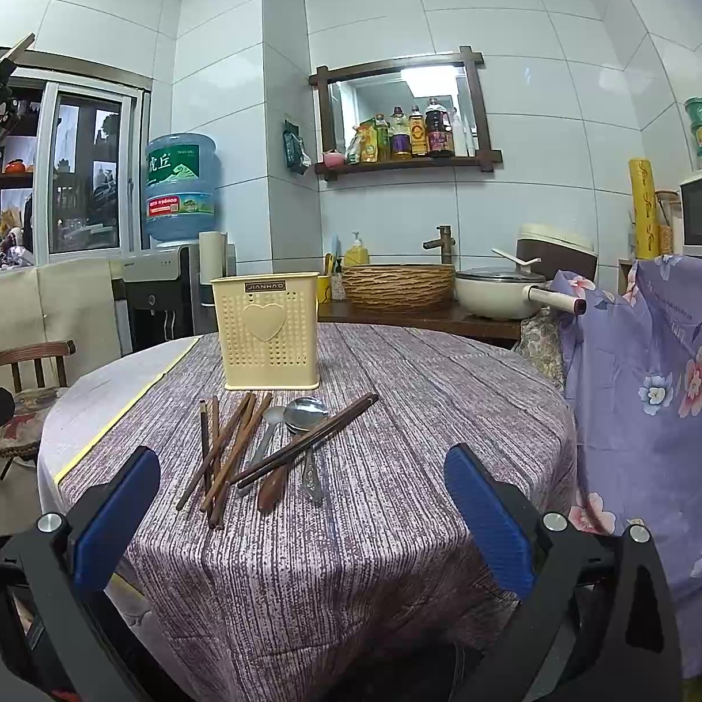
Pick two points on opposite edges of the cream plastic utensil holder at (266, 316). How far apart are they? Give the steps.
Real size ~ 13.2 cm
Edges: (219, 332), (316, 331)
Size in pixels = sqrt((316 - 219)**2 + (332 - 331)**2) = 97 px
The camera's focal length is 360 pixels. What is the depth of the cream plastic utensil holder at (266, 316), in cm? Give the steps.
Distance = focal length * real size / size in pixels = 360 * 13.2 / 97 = 49.0 cm
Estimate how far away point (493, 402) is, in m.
0.39
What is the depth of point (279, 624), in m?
0.18
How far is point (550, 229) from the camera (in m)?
0.92
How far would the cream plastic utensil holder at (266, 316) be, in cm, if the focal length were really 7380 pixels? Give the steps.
Distance = focal length * real size / size in pixels = 7380 * 13.2 / 97 = 1004.3 cm
